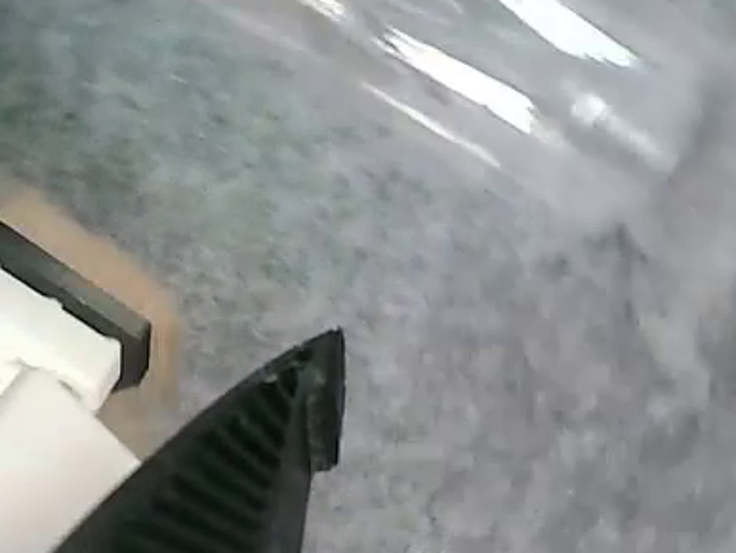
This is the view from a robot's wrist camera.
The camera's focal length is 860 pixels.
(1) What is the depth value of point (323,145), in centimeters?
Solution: roughly 17.7cm
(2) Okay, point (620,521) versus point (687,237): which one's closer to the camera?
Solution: point (687,237)
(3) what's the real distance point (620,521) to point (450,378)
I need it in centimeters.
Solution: roughly 6.2cm
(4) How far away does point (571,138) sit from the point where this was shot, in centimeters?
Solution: roughly 16.9cm
